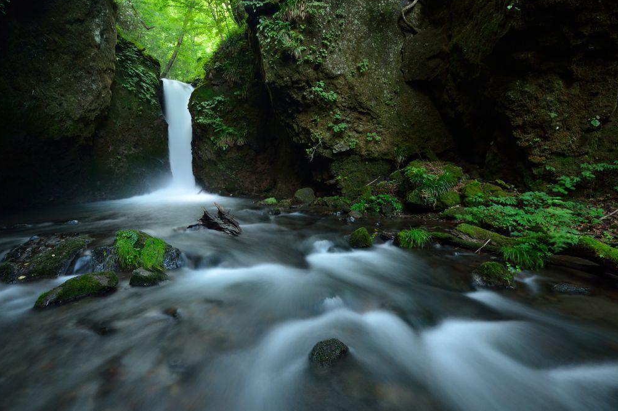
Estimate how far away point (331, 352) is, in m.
2.381
